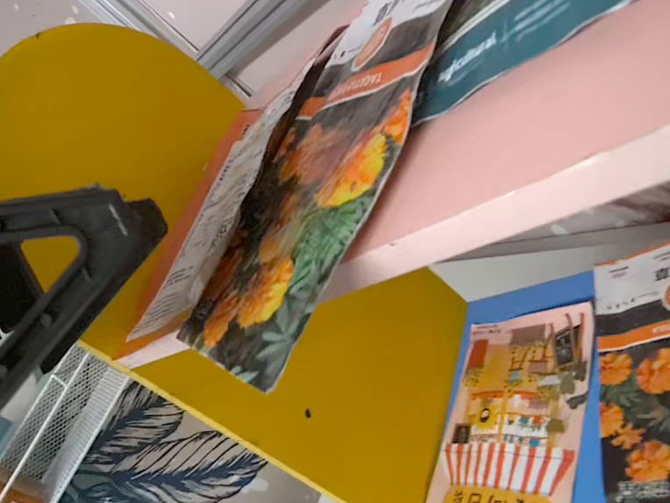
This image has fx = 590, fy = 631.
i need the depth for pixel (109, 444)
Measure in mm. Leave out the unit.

699

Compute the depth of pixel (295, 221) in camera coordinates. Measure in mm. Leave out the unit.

204

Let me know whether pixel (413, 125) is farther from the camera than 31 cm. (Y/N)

N

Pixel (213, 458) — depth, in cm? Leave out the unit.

77.1

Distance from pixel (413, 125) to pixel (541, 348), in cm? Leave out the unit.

30.9

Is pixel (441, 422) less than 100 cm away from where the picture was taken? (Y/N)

Y

